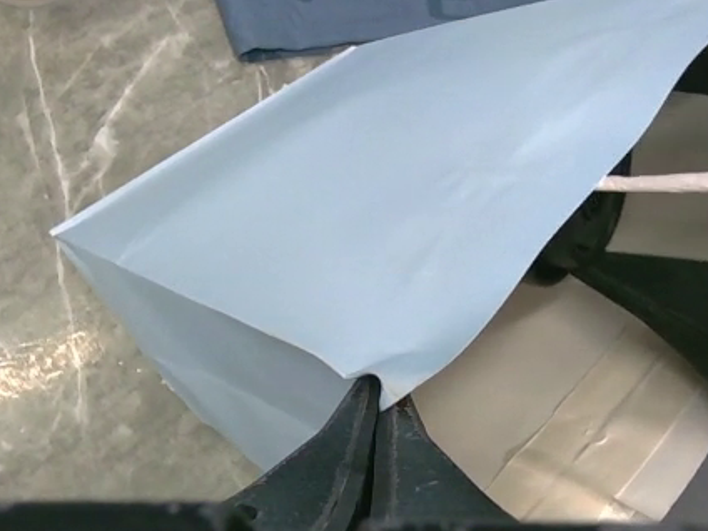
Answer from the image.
1. What's the camera's distance to the paper bag seen at column 378, row 196 (m)? Reply in plain English.
The depth is 0.178 m.
2. Calculate the distance from the paper bag seen at column 378, row 196 to the surface at column 176, row 7. Use m. Reply in plain English.
The distance is about 0.330 m.
3. If you measured straight from the surface at column 229, row 25 to the surface at column 268, row 516 with a ruler, what would you get (m)? Reply in plain English.
Best guess: 0.419 m.
4. In three-dimensional space, how far apart are the surface at column 114, row 77 and the surface at column 32, row 204 (m)? Reply in plain English.
The distance is about 0.094 m.
